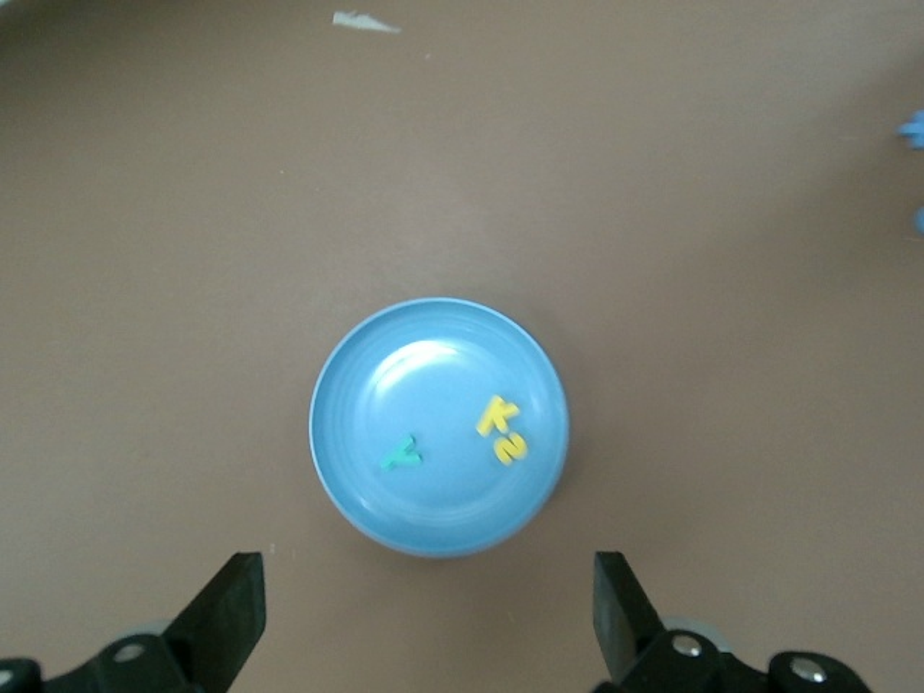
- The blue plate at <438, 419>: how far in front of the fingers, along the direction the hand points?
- 28.3 centimetres
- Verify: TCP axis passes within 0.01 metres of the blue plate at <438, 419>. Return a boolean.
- false
